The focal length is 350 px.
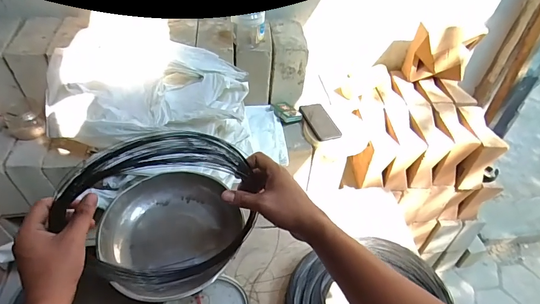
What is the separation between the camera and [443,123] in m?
1.129

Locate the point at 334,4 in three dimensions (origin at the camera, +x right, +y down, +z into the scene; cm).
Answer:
(22.0, -50.3, 118.4)

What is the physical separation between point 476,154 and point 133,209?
3.298 ft

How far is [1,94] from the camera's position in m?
0.969

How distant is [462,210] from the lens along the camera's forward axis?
1.324 meters

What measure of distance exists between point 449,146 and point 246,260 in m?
0.698

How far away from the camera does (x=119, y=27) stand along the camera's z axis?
1.023 meters

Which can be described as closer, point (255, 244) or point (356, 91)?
point (255, 244)

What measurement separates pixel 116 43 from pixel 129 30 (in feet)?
0.261

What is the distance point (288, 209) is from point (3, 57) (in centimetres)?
90.9

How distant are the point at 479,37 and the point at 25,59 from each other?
4.515 feet

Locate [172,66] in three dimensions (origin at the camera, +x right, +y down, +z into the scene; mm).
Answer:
(-250, -218, 886)

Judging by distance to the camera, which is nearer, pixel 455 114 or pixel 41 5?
pixel 41 5

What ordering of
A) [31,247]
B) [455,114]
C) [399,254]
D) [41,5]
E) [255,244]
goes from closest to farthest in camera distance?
1. [31,247]
2. [399,254]
3. [255,244]
4. [41,5]
5. [455,114]

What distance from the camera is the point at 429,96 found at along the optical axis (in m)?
1.246

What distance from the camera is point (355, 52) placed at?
1.270 meters

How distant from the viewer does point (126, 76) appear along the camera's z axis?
0.897m

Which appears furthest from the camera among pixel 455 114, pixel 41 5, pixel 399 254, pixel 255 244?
pixel 455 114

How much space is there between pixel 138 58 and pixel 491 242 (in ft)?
6.167

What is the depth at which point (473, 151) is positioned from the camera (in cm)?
107.2

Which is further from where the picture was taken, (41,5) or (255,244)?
(41,5)

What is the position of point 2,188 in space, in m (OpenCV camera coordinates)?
(-0.751, 0.102, 0.973)

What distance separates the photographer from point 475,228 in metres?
1.428
